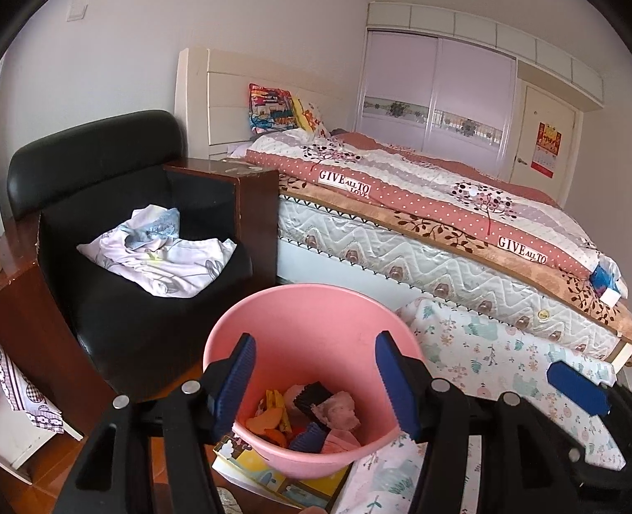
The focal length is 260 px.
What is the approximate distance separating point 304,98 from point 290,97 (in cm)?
26.2

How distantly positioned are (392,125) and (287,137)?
2.11 metres

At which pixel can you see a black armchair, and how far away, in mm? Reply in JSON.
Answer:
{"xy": [112, 174], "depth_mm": 685}

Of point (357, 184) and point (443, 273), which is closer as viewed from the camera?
point (443, 273)

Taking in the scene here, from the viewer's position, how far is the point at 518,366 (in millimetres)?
263

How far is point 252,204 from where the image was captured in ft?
2.45

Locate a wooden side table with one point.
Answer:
(13, 290)

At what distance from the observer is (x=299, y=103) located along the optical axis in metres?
1.48

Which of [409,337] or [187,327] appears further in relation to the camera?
[187,327]

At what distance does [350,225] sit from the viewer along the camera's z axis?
79.0 centimetres

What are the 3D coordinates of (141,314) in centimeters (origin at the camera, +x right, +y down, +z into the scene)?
(-39.1, 12.1, 46.3)

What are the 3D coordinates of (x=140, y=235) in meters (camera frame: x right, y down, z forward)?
(-0.513, -0.071, 0.617)

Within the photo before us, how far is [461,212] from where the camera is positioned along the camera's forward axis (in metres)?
0.66

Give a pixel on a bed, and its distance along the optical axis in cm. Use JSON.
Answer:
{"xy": [443, 223], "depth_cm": 67.3}

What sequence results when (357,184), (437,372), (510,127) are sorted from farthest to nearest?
1. (510,127)
2. (357,184)
3. (437,372)

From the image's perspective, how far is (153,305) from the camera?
19.29 inches

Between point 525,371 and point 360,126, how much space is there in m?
3.11

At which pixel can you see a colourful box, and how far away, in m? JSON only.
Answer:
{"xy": [274, 480], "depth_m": 0.273}

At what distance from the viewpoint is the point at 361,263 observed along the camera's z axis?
82.0 cm

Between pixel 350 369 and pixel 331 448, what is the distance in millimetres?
125

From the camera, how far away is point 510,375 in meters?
0.25

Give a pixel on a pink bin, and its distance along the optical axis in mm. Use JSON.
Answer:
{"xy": [311, 323], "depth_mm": 344}
